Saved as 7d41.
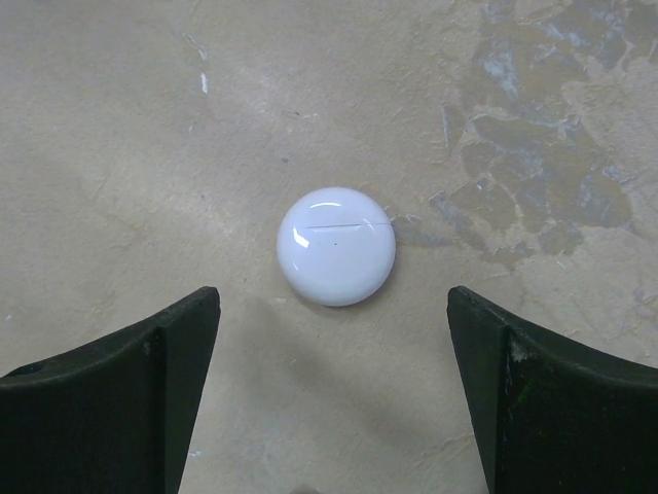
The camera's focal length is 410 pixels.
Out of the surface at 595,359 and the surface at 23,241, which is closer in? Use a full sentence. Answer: In the depth comparison of the surface at 595,359 and the surface at 23,241, the closer one is the surface at 595,359.
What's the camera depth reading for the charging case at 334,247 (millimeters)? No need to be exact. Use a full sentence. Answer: The range from the camera to the charging case at 334,247 is 163 millimetres.
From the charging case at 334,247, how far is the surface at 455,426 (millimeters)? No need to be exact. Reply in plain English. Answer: Straight-line distance, the charging case at 334,247 to the surface at 455,426: 95 millimetres.
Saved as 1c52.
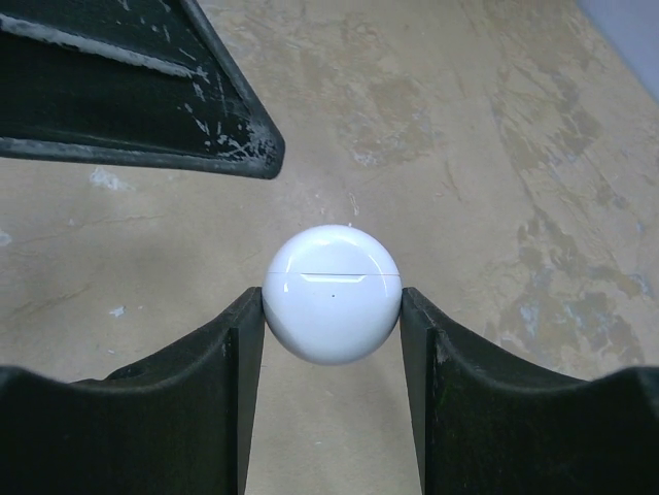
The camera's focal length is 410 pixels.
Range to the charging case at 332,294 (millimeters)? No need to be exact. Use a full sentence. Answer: In this image, the depth of the charging case at 332,294 is roughly 134 millimetres.
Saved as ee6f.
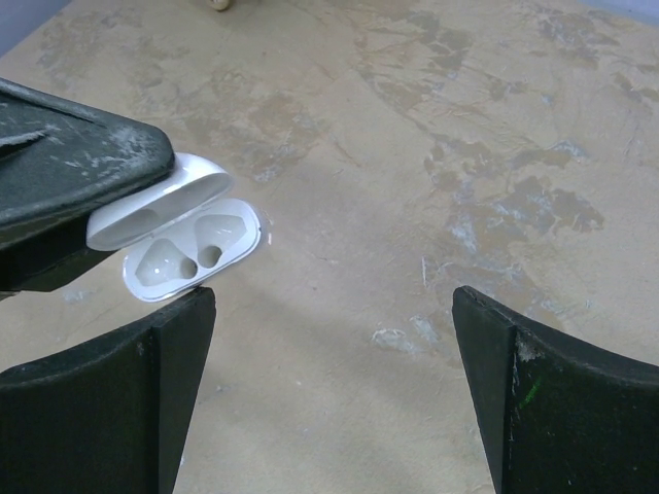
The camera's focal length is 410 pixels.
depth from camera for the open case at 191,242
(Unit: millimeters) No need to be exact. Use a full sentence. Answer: Looking through the camera, the open case at 191,242 is about 129 millimetres away.
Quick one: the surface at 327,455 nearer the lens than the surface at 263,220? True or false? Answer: true
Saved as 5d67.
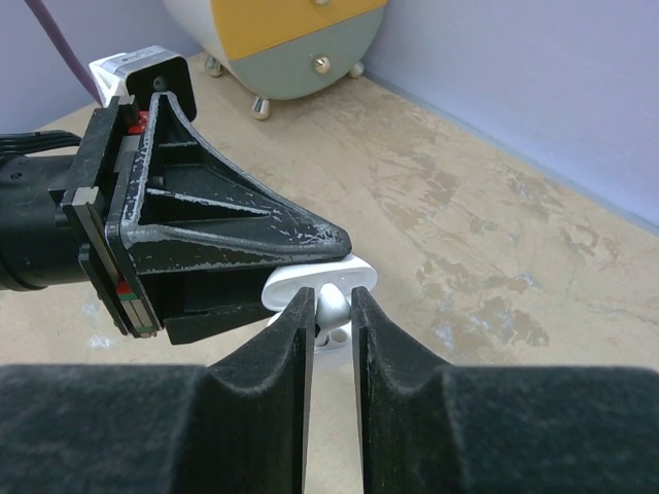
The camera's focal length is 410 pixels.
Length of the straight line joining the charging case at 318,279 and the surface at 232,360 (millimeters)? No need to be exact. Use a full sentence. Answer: The Euclidean distance from the charging case at 318,279 to the surface at 232,360 measures 79 millimetres.
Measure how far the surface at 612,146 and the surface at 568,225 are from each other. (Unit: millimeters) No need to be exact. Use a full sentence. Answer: Measured in 3D, the distance from the surface at 612,146 to the surface at 568,225 is 99 millimetres.
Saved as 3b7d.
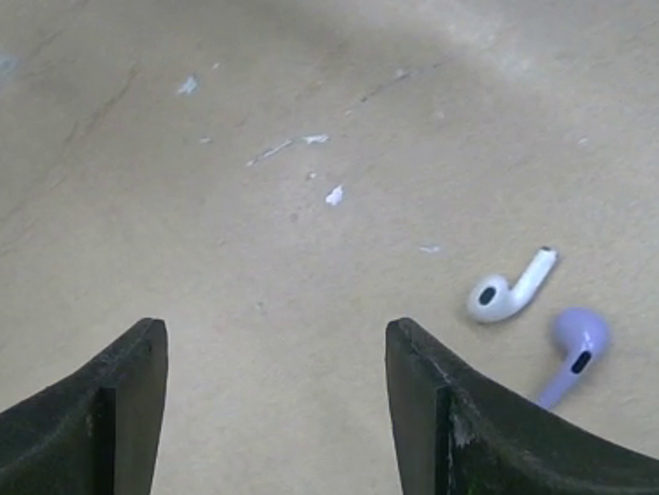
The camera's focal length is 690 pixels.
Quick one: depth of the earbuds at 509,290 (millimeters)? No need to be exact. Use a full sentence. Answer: Along the camera's viewing axis, the earbuds at 509,290 are 223 millimetres out.
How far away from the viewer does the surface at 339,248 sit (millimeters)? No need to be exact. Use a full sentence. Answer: As far as I can tell, the surface at 339,248 is 237 millimetres from the camera.
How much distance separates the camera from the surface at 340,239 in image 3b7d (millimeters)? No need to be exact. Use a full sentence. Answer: The picture puts the surface at 340,239 in image 3b7d at a depth of 237 millimetres.
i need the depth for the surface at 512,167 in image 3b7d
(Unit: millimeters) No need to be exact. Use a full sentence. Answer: The estimated depth of the surface at 512,167 in image 3b7d from the camera is 230 millimetres.
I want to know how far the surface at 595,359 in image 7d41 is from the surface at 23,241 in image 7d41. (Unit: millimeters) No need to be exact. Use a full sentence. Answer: The direct distance between the surface at 595,359 in image 7d41 and the surface at 23,241 in image 7d41 works out to 223 millimetres.
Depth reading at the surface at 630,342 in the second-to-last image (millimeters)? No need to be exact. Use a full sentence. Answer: The camera's distance to the surface at 630,342 in the second-to-last image comes out to 346 millimetres.
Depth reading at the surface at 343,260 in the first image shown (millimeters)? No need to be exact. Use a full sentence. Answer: The surface at 343,260 in the first image shown has a depth from the camera of 162 millimetres.
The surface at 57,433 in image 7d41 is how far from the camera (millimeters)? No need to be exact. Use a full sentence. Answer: As far as I can tell, the surface at 57,433 in image 7d41 is 64 millimetres from the camera.
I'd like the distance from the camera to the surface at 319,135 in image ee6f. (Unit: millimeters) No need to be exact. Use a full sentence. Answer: The camera is separated from the surface at 319,135 in image ee6f by 333 millimetres.
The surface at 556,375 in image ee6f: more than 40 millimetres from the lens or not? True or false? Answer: true
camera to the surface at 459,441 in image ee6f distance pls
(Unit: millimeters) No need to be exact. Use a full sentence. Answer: The picture puts the surface at 459,441 in image ee6f at a depth of 228 millimetres.
